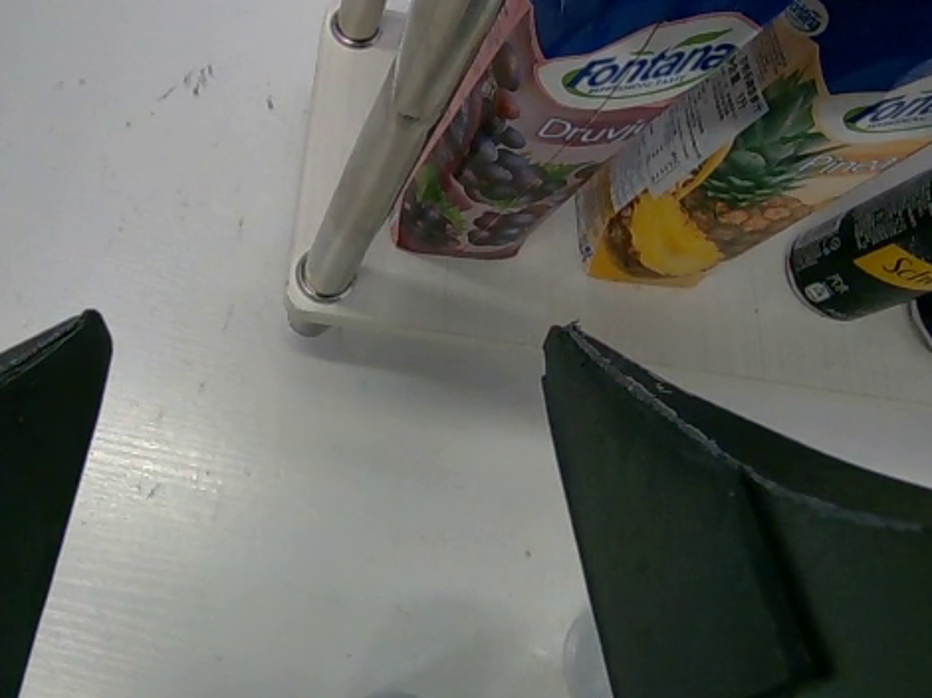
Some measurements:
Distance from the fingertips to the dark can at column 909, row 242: 14.1 in.
